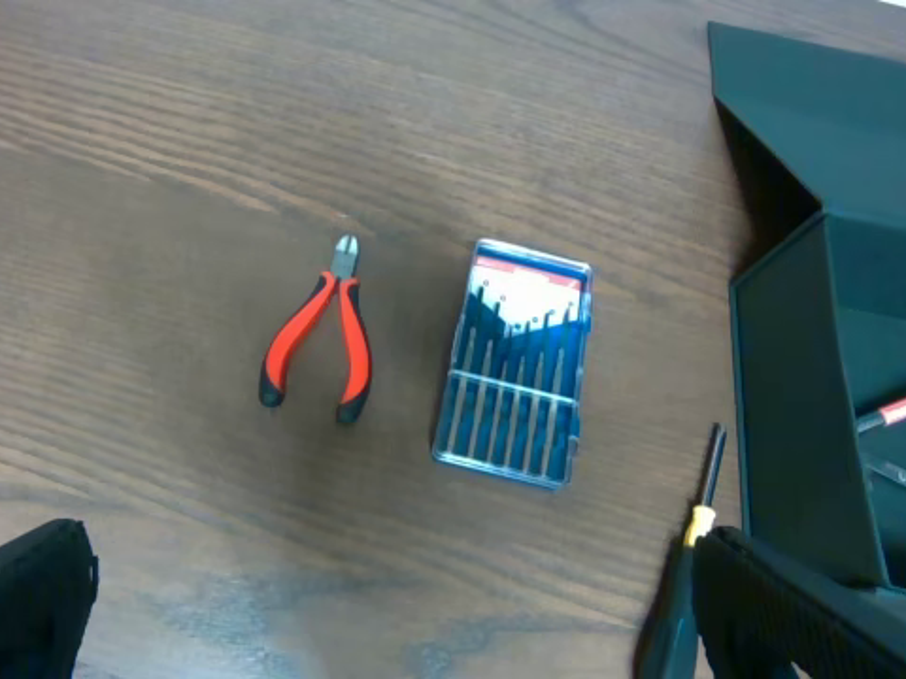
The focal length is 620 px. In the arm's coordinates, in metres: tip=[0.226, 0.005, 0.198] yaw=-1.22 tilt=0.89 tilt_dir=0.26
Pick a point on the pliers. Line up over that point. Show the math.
Pliers: pixel (335, 280)
Going straight down, the gripper lands at: (339, 598)
Gap right in the image ≈ -0.011 m
Gap up in the image ≈ 0.163 m
Image right, in the arm's axes = (cos(yaw), sin(yaw)) = (cos(-1.22), sin(-1.22)) = (0.344, -0.939)
Image up, in the arm's axes = (-sin(yaw), cos(yaw)) = (0.939, 0.344)
Move = gap right × image right + gap up × image up = -0.011 × (0.344, -0.939) + 0.163 × (0.939, 0.344) = (0.149, 0.066) m
New position = tip + move = (0.226, 0.005) + (0.149, 0.066) = (0.375, 0.071) m
Length of the move = √(0.149² + 0.066²) = 0.163 m
Lined up before moving (within 0.02 m)? 0.163 ≥ 0.02, so no
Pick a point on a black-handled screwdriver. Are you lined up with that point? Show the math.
Black-handled screwdriver: pixel (669, 632)
Going straight down, the gripper lands at: (339, 598)
Gap right in the image ≈ 0.156 m
Gap up in the image ≈ -0.013 m
Image right, in the arm's axes = (cos(yaw), sin(yaw)) = (cos(-1.22), sin(-1.22)) = (0.344, -0.939)
Image up, in the arm's axes = (-sin(yaw), cos(yaw)) = (0.939, 0.344)
Move = gap right × image right + gap up × image up = 0.156 × (0.344, -0.939) + (-0.013) × (0.939, 0.344) = (0.041, -0.151) m
New position = tip + move = (0.226, 0.005) + (0.041, -0.151) = (0.267, -0.146) m
Length of the move = √(0.041² + (-0.151)²) = 0.156 m
Lined up (within 0.02 m)? 0.156 ≥ 0.02, so no
